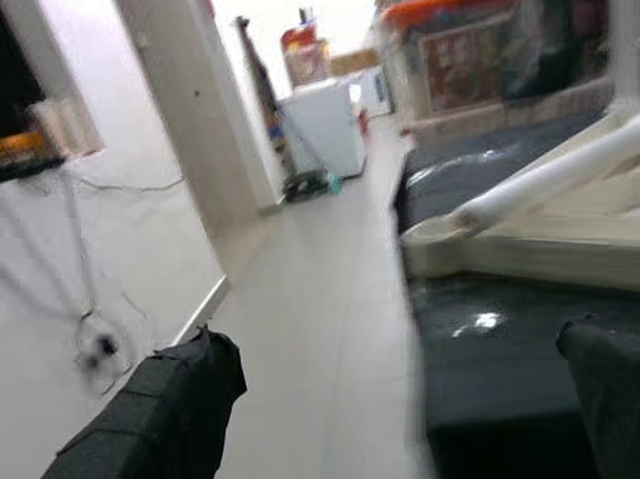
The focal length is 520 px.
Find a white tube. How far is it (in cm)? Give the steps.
Position in the image: (616, 152)
Edges: (553, 159), (568, 189)
Size in pixels = sqrt((568 - 553)^2 + (189 - 159)^2) = 34 px
Real size ≈ 2.7 cm
Depth = focal length * real size / size in pixels = 520 * 2.7 / 34 = 41.3 cm
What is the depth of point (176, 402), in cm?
7.6
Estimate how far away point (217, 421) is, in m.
0.092
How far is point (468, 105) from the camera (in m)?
1.300
